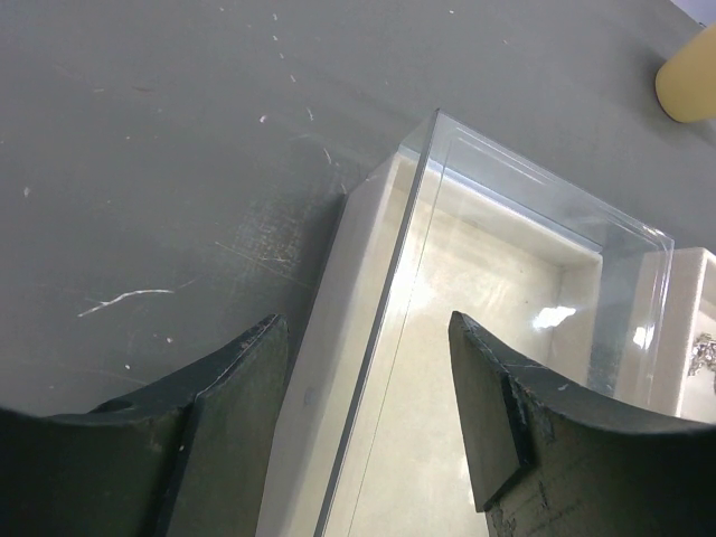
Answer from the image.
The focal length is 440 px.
the spot at [577, 285] camera distance (meters): 0.231
the spot at [180, 454] compared to the spot at [269, 103], nearer: spot at [180, 454]
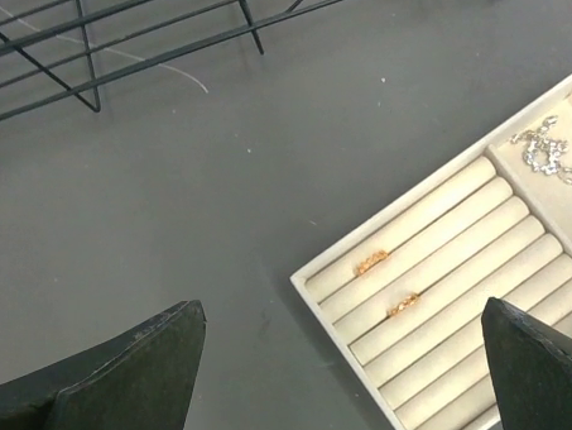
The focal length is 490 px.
the spot at [143, 243] camera distance (meters): 0.344
